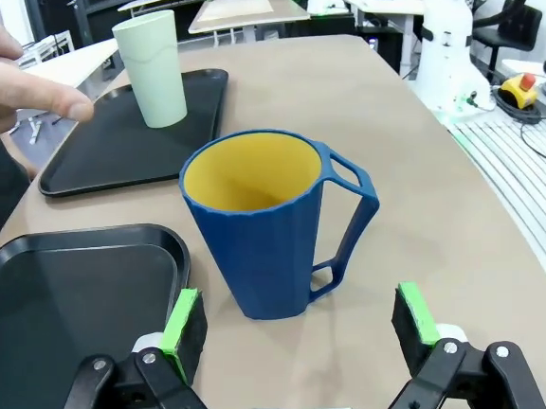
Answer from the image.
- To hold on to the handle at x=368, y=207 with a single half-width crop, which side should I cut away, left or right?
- Left.
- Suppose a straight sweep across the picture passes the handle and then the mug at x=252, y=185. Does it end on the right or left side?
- Left.
